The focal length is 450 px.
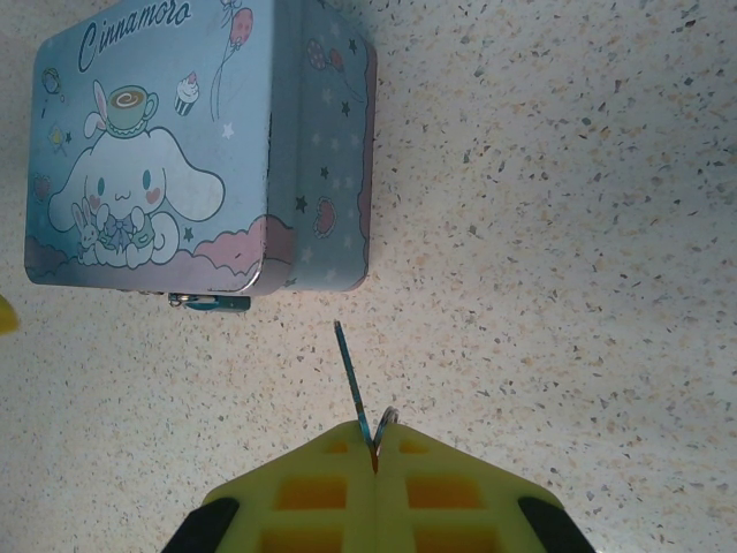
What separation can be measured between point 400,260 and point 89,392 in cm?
27.6

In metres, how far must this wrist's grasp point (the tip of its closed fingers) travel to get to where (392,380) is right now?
0.116

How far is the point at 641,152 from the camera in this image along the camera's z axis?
0.528 ft

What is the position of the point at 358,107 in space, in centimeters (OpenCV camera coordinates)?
(-0.5, -7.8, 20.2)

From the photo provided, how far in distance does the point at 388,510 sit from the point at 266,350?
19.7 centimetres

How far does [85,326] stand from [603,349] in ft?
1.155

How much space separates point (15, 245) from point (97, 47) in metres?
0.291

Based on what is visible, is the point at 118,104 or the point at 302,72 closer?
the point at 302,72

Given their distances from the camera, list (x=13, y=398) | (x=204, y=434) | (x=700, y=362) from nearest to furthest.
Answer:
1. (x=700, y=362)
2. (x=204, y=434)
3. (x=13, y=398)

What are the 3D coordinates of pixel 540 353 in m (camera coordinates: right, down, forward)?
(0.067, 0.028, 0.176)

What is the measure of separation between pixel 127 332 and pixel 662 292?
1.043 feet

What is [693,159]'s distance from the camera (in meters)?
0.153

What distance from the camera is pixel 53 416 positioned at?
36.2 cm

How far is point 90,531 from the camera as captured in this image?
32.8cm

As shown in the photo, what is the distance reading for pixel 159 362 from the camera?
0.295 meters

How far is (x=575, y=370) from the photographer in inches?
6.67

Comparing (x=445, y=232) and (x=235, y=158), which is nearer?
(x=235, y=158)

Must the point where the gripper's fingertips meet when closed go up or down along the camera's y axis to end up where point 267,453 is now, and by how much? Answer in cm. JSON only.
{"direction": "down", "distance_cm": 5.9}

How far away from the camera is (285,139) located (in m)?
0.159

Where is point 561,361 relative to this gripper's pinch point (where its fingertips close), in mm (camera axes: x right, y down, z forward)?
(72, -4, 79)

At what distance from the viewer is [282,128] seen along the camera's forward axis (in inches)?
6.20

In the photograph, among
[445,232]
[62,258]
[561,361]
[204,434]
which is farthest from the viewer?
[204,434]

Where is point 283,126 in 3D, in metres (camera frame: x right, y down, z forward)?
(-0.030, -0.054, 0.158)

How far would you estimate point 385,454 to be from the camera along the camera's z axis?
7.7cm

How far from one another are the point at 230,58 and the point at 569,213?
13.9 cm

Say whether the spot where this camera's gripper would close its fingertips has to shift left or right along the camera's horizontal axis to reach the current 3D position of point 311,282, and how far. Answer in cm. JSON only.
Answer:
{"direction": "left", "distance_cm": 2.5}

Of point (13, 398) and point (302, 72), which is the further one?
point (13, 398)
